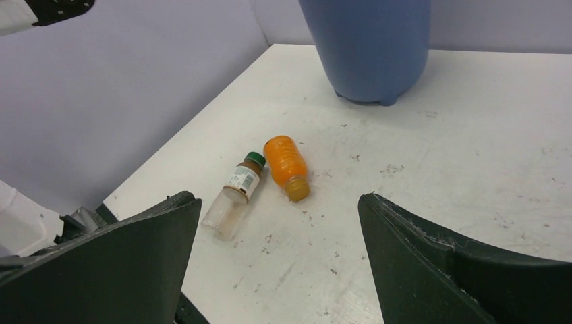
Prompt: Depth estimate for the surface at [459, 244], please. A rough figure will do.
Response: 8 centimeters

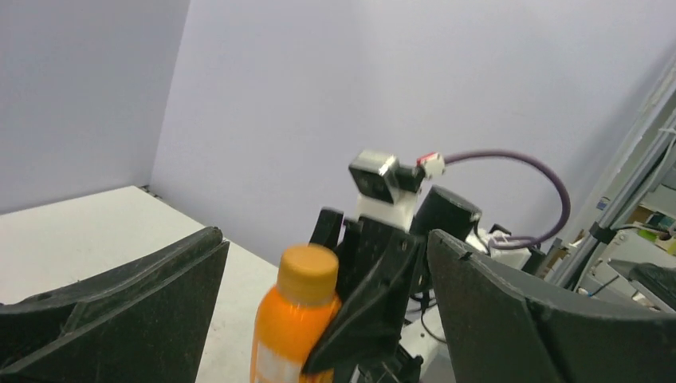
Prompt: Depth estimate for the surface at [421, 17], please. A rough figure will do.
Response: 71 centimeters

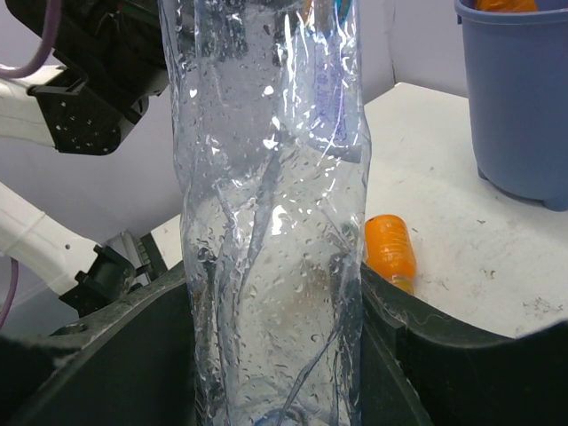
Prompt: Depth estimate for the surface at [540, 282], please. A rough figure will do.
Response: 46 centimeters

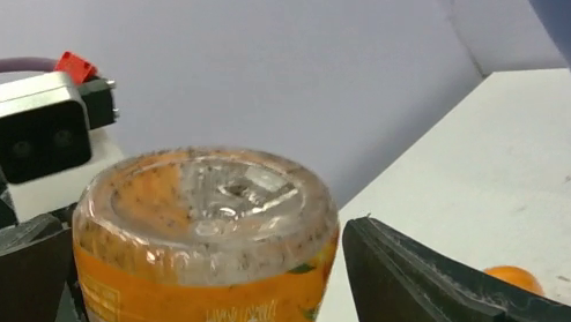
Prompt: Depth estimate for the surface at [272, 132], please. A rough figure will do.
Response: 84 centimeters

